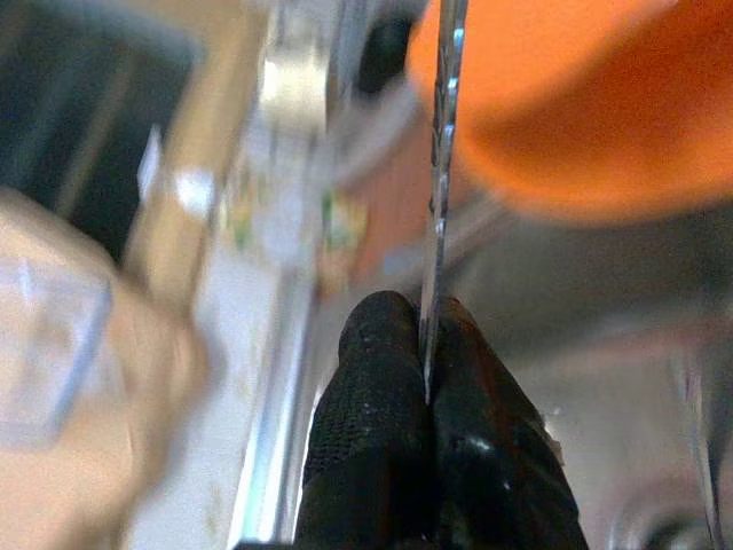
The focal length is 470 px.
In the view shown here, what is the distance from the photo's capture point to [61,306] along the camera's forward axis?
365 mm

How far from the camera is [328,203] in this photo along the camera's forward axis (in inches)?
15.93

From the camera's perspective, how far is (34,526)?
337 millimetres

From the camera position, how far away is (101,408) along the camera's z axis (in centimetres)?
37.2

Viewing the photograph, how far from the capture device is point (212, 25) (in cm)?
62.9

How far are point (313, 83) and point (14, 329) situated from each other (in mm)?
331

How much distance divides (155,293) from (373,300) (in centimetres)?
42.0

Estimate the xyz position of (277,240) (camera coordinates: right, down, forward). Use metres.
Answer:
(-0.076, -0.030, 0.383)

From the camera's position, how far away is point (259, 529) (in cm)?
38.6

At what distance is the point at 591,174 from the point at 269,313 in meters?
0.387

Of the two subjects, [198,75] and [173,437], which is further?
[198,75]

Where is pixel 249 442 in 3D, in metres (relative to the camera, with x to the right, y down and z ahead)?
(-0.113, 0.156, 0.432)

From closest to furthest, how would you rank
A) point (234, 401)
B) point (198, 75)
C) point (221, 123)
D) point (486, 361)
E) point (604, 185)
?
point (486, 361), point (604, 185), point (234, 401), point (221, 123), point (198, 75)

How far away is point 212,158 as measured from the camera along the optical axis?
518 millimetres

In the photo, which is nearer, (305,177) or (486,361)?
(486,361)

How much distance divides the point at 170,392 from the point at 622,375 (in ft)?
1.177

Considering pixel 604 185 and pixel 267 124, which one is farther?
pixel 267 124

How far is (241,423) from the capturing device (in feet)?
1.429

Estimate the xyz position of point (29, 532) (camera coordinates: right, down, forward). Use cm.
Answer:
(-24.8, 18.6, 33.5)

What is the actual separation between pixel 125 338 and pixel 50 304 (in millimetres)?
62

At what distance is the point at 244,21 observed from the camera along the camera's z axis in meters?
0.622

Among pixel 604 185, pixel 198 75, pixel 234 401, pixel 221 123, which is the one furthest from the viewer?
pixel 198 75

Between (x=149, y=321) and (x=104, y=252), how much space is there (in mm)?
134
